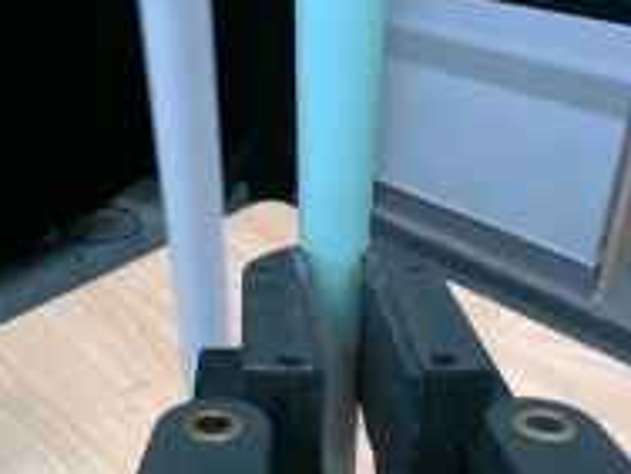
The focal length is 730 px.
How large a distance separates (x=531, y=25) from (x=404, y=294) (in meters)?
1.523

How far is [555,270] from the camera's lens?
1662mm

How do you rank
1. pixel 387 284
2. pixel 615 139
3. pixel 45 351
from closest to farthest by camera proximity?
pixel 387 284, pixel 45 351, pixel 615 139

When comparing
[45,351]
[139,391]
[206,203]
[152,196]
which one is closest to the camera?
[206,203]

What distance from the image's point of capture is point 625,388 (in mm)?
548

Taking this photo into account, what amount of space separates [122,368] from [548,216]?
1259 mm

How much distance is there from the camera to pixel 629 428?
51.3cm

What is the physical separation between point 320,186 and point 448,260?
167.6cm

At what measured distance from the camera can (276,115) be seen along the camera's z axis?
1.591m

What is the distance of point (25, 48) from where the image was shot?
4.773 ft

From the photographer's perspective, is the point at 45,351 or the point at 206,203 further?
the point at 45,351

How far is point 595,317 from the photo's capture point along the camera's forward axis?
60.98 inches

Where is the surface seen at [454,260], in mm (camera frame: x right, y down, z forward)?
(325, 57, 1739)

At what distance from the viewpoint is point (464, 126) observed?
1.686 metres

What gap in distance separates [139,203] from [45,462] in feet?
4.959

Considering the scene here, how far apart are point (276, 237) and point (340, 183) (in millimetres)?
639

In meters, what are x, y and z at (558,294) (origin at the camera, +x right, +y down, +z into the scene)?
(0.529, 0.126, 1.625)

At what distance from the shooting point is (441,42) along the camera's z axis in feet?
5.415

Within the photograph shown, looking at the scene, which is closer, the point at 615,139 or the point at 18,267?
the point at 615,139

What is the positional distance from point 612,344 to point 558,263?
23.5 cm

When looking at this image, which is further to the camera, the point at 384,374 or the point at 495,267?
the point at 495,267

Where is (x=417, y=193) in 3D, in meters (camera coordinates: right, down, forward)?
(0.255, -0.108, 1.862)

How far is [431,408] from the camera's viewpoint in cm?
7.6
